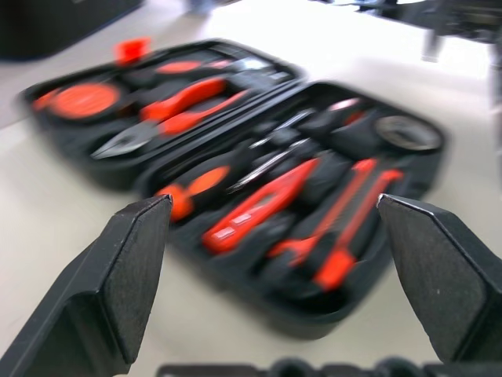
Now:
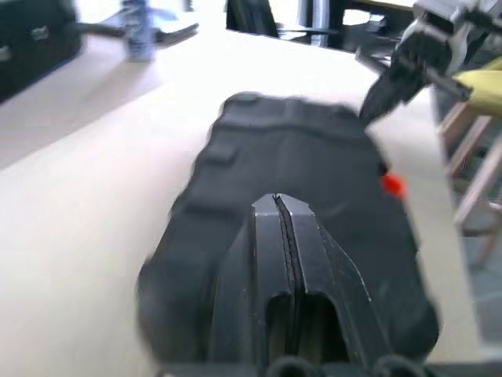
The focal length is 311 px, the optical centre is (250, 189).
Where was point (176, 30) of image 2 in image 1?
out of view
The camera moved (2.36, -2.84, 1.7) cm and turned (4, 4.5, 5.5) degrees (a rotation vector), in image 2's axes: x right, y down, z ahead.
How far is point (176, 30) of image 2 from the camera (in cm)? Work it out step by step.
In image 1: out of view, so can't triangulate
Depth by eye ≈ 52.5 cm
